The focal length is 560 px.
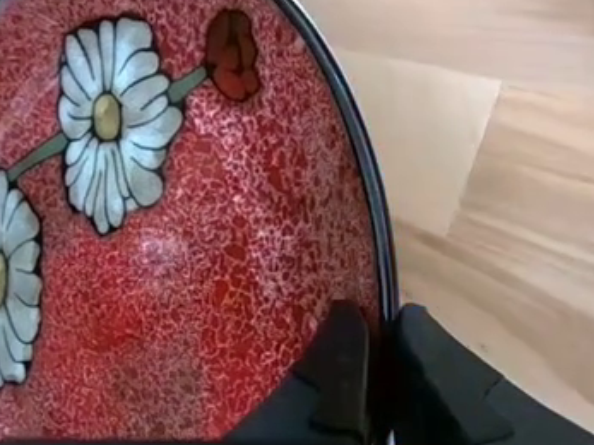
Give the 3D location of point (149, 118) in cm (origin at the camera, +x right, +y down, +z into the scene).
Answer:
(-4.2, -3.0, 16.1)

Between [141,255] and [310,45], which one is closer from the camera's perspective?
[310,45]

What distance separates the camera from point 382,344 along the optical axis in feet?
0.304

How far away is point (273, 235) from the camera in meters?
0.137

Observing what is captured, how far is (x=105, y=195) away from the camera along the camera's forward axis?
0.548 feet

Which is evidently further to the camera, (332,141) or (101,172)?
(101,172)

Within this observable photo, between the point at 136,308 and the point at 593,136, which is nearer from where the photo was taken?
the point at 593,136

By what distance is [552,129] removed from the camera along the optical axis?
0.136 meters

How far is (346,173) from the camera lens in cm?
12.0

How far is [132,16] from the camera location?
155mm

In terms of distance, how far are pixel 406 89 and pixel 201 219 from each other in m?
0.069

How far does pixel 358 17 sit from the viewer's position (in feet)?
0.554

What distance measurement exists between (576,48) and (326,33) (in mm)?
73

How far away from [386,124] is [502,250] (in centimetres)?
4.9

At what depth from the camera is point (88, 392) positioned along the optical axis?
6.39 inches

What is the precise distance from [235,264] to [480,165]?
0.227 ft

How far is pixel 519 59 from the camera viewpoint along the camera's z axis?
0.467 ft

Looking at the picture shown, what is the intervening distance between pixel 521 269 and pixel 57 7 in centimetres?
14.9

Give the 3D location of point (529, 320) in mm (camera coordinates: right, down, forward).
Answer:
(57, 24, 134)

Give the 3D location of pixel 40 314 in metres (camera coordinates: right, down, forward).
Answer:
(-0.080, 0.029, 0.173)

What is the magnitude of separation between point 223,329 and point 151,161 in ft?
0.175
